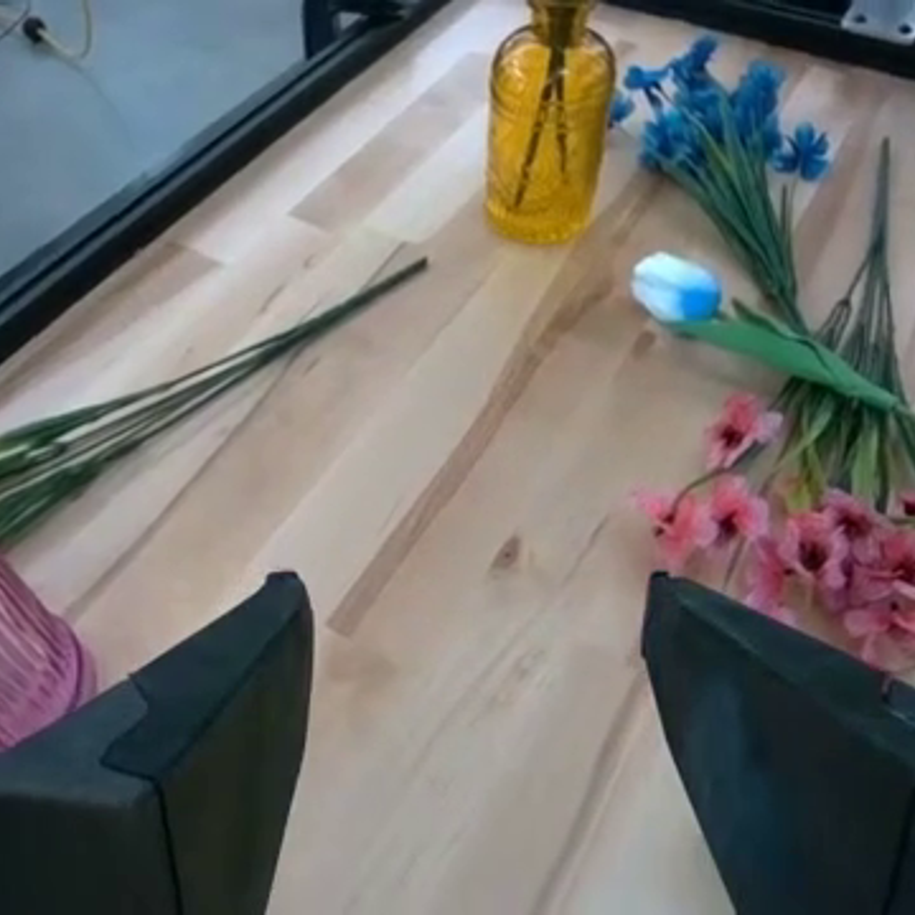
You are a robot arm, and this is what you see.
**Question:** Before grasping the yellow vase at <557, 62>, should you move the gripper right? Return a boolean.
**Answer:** True

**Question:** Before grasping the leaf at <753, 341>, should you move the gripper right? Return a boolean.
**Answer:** True

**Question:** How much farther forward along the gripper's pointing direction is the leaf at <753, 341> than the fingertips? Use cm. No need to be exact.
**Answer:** 29 cm

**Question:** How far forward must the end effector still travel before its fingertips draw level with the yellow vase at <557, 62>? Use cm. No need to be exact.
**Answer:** 35 cm

